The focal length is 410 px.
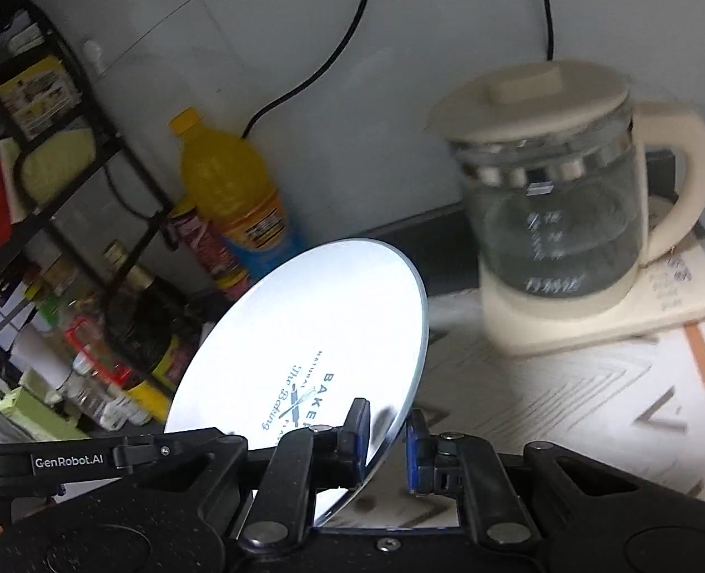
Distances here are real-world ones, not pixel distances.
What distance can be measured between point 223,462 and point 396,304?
4.26 inches

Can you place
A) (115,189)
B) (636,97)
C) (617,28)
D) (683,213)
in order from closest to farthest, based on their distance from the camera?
1. (683,213)
2. (617,28)
3. (636,97)
4. (115,189)

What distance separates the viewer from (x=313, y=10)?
0.336m

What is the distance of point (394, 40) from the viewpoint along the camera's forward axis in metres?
0.352

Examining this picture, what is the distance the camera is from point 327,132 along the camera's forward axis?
428mm

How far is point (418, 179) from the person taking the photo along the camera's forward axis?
0.457m

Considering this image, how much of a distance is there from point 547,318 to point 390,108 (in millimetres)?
261

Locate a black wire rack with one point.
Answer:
[43,181]

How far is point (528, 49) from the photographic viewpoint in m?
0.335

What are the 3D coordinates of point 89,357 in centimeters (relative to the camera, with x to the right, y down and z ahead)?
(-29.6, 7.3, 38.9)

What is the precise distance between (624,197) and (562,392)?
0.160m

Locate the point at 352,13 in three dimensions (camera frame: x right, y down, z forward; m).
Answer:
(-0.006, -0.263, 0.335)

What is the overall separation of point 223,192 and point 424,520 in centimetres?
34.2

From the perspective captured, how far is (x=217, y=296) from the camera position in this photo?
0.542m

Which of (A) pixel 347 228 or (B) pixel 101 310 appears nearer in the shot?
(B) pixel 101 310

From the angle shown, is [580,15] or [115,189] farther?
[115,189]

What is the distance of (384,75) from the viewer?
0.378 m

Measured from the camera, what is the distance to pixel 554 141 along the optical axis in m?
0.220
